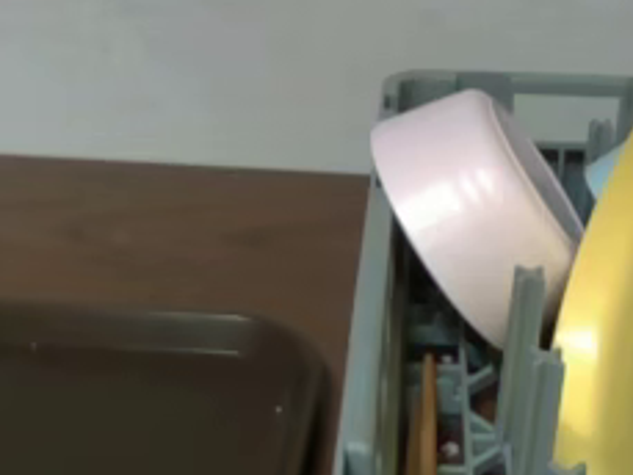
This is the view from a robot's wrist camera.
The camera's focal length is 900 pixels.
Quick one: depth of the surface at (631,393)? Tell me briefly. The camera sees the surface at (631,393) at a depth of 306 millimetres.
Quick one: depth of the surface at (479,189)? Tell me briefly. The camera sees the surface at (479,189) at a depth of 338 millimetres.
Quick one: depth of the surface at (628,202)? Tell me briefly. The camera sees the surface at (628,202) at a depth of 327 millimetres.
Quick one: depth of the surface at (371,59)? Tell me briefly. The camera sees the surface at (371,59) at a depth of 580 millimetres.
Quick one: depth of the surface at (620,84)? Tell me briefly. The camera sees the surface at (620,84) at a depth of 490 millimetres.
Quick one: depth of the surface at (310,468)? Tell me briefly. The camera sees the surface at (310,468) at a depth of 354 millimetres.
